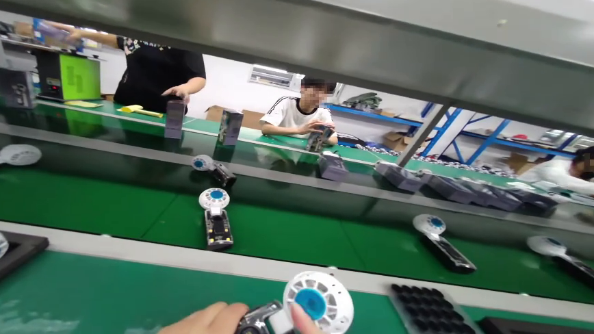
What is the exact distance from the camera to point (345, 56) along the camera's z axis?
1.062 metres

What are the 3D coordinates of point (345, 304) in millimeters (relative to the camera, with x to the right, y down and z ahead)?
(41, 164, 214)

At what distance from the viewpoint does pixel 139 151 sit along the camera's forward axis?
2.084ft

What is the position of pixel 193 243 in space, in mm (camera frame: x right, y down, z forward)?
(-182, 176, 363)

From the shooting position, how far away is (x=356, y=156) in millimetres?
1301

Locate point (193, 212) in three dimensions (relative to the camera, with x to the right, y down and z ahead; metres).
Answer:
(-0.219, 0.127, 0.435)

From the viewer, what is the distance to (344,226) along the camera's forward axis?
57.3 centimetres

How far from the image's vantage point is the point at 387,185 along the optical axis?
102.9 cm

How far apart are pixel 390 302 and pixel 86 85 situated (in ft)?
5.644

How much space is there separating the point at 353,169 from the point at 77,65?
1.602 meters

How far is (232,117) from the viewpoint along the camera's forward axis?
0.866 meters

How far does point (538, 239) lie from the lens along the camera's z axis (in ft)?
2.407

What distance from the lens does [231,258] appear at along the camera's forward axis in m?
0.355

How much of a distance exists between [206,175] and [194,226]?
26.2cm

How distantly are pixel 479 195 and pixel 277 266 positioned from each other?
1018 mm

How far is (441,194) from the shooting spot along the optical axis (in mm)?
1024
